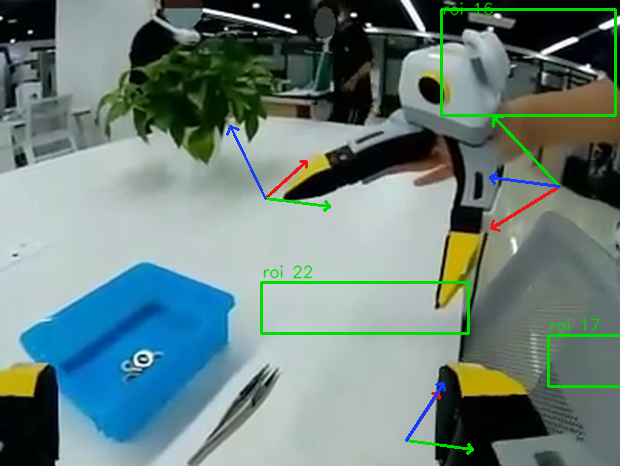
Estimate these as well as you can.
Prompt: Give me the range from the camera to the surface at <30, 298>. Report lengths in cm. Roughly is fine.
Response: About 32cm.

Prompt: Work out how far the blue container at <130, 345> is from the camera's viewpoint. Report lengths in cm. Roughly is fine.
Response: The depth is 30cm.

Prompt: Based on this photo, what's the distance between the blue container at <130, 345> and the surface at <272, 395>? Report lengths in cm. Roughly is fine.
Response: That's roughly 14cm.

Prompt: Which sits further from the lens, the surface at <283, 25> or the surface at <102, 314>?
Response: Looks like the surface at <283, 25>.

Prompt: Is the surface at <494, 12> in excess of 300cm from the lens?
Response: yep

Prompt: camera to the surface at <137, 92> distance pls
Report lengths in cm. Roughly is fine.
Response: I'd estimate 64cm.

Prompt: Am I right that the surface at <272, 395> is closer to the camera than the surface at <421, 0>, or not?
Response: yep

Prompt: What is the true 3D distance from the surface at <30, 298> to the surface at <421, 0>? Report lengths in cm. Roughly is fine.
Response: They're about 571cm apart.

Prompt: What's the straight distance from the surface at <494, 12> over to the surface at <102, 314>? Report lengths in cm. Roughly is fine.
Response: Around 611cm.

